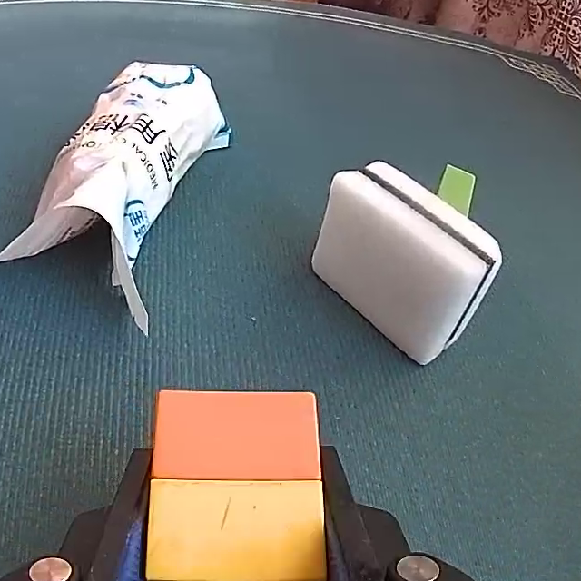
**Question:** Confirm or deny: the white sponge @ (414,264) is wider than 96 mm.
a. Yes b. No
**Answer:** b

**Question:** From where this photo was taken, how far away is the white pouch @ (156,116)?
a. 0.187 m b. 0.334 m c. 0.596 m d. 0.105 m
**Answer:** a

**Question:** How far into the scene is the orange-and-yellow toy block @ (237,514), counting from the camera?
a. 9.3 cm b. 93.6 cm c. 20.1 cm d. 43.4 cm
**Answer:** a

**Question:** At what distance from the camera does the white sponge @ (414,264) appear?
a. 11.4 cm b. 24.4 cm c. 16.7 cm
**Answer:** c

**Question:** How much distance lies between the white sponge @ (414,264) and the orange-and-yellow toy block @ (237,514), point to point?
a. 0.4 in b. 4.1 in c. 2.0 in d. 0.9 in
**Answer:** b

